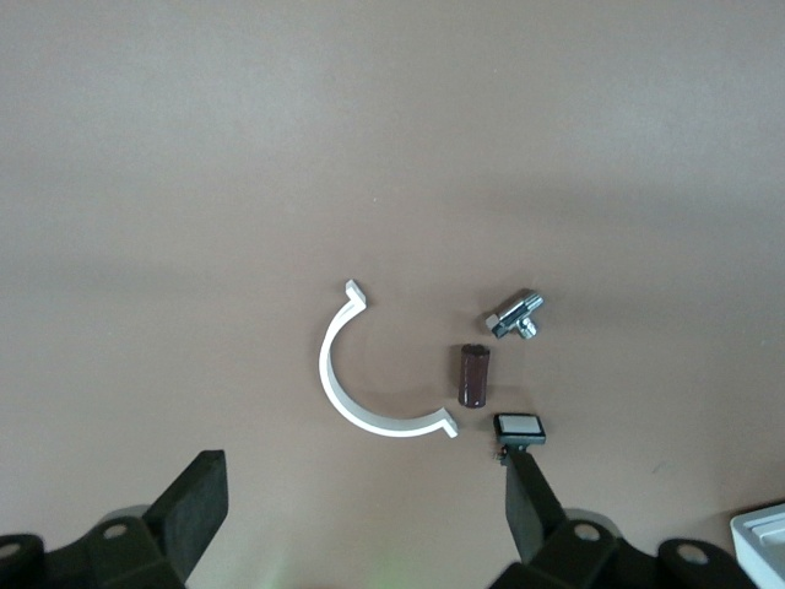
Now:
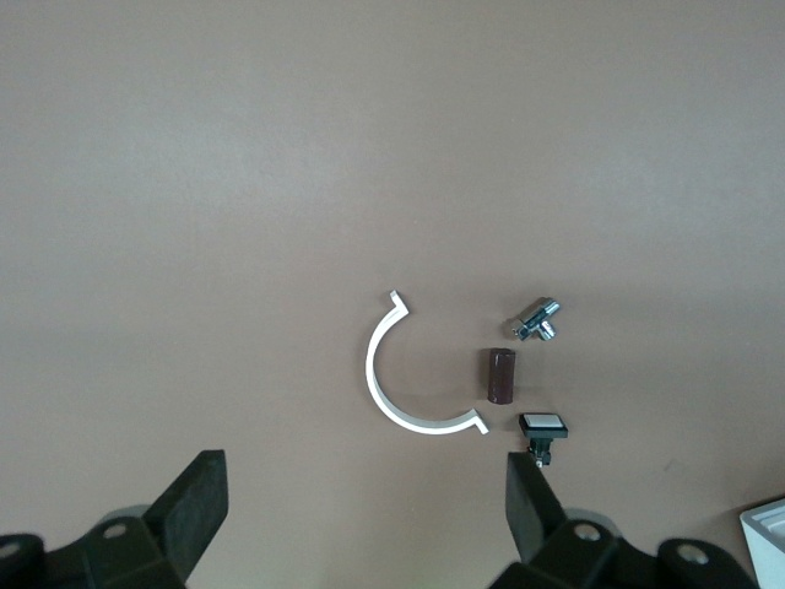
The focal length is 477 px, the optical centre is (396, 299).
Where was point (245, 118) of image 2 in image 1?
[161, 69]
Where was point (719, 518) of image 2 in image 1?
[709, 522]
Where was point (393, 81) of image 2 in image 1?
[343, 19]
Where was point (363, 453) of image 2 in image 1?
[322, 451]
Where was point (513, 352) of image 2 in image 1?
[487, 351]
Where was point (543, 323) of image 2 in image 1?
[524, 320]
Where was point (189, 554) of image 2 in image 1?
on the gripper
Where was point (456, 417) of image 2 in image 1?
[424, 417]
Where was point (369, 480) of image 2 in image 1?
[329, 477]
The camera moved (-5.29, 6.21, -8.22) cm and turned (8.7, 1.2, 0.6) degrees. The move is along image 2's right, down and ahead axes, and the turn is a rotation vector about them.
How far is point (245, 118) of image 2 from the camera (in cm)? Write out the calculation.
Same point in image 1: (161, 69)
Lens distortion: small
With the camera's turn undone = (161, 69) rotated by (-8.7, -1.2, -0.6) degrees = (161, 153)
Disparity in x = 161 - 245 = -84 px
Pixels from centre = 161 - 396 = -235 px
Depth = (focal length × move right - pixels from centre × move ahead) / disparity = (477 × (-5.29) - (-235) × (-8.22)) / (-84) = (-2523.33 - 1931.7) / (-84) = -4455.03 / (-84) = 53.0 cm
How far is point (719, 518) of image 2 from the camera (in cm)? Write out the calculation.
Same point in image 1: (709, 522)
Lens distortion: small
With the camera's turn undone = (709, 522) rotated by (-8.7, -1.2, -0.6) degrees = (724, 610)
Disparity in y = 610 - 518 = 92 px
Pixels from centre = 610 - 299 = 311 px
Depth = (focal length × move down - pixels from centre × move ahead) / disparity = (477 × 6.21 - 311 × (-8.22)) / 92 = (2962.17 - (-2556.42)) / 92 = 5518.59 / 92 = 60.0 cm
